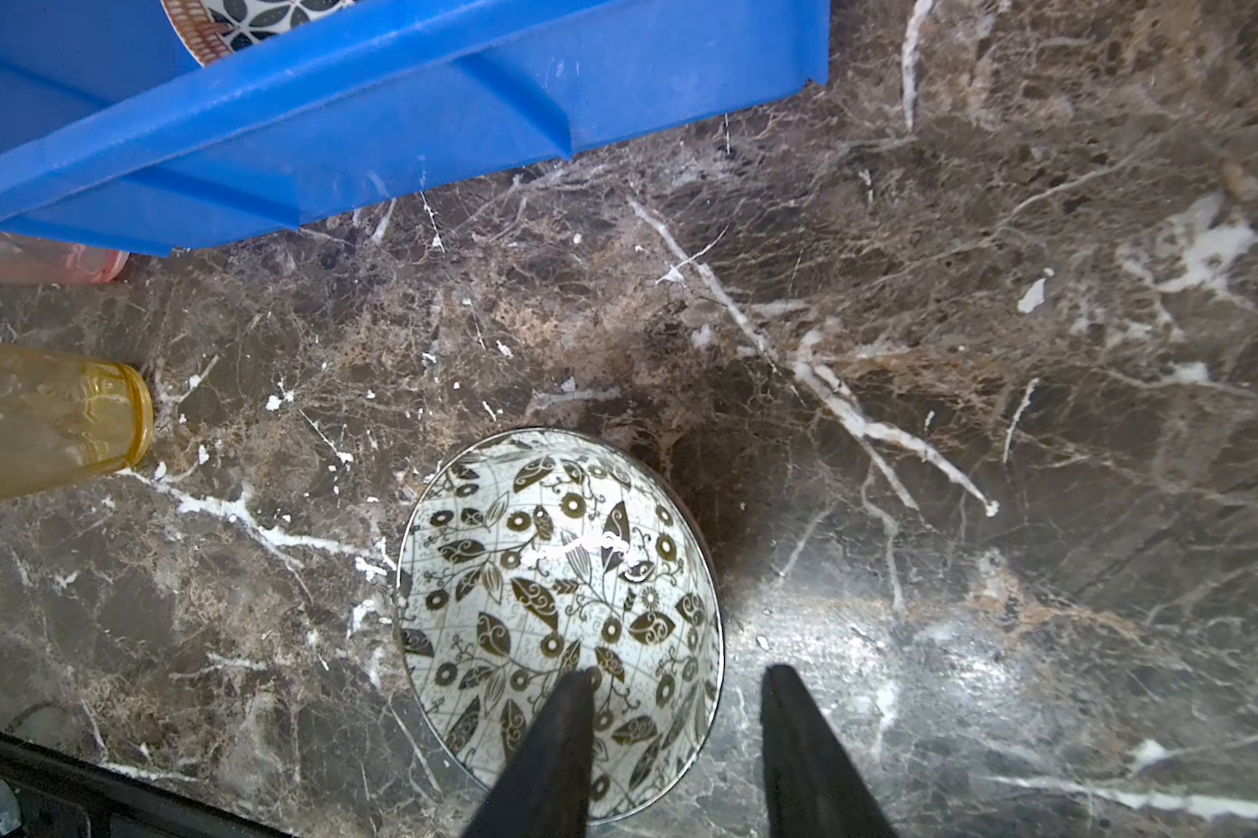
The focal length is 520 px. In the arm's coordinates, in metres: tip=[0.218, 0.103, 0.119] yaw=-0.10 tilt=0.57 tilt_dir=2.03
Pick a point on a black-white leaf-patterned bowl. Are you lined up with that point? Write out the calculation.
Black-white leaf-patterned bowl: pixel (548, 575)
Spot straight below the gripper: (767, 541)
Gap right in the picture ≈ -0.090 m
Gap up in the picture ≈ -0.017 m
Picture right, in the arm's axes = (cos(yaw), sin(yaw)) = (cos(-0.10), sin(-0.10)) = (0.995, -0.100)
Picture up, in the arm's axes = (-sin(yaw), cos(yaw)) = (0.100, 0.995)
Move = gap right × picture right + gap up × picture up = -0.090 × (0.995, -0.100) + (-0.017) × (0.100, 0.995) = (-0.091, -0.008) m
New position = tip + move = (0.218, 0.103) + (-0.091, -0.008) = (0.127, 0.095) m
Length of the move = √((-0.091)² + (-0.008)²) = 0.091 m
Lined up (within 0.02 m)? 0.091 ≥ 0.02, so no
